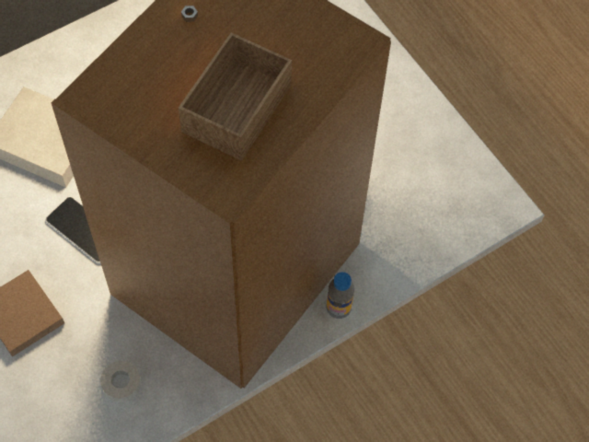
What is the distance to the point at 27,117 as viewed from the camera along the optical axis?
7.032ft

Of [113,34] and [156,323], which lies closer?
[156,323]

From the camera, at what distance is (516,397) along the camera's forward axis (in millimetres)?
2656

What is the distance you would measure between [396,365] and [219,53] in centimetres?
139.7

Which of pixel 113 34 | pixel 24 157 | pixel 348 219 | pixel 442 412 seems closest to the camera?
pixel 348 219

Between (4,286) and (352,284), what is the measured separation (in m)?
0.617

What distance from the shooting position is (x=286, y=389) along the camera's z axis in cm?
265.4

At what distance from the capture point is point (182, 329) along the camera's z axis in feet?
6.230

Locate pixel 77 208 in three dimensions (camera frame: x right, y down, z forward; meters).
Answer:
(-0.403, -0.023, 2.098)

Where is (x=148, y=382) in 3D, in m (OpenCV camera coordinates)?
(-0.252, 0.279, 1.953)

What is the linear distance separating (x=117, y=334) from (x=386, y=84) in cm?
73.2

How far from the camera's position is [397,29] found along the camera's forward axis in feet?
10.313

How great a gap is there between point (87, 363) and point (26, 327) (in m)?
0.125

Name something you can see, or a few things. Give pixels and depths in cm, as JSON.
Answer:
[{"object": "bottle", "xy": [340, 296], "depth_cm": 193.6}, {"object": "box", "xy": [25, 313], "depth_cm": 198.1}]

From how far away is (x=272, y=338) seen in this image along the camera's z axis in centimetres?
192.3

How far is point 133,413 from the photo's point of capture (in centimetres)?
192.7

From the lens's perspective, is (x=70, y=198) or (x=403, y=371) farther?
(x=403, y=371)

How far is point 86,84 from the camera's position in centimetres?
149.3
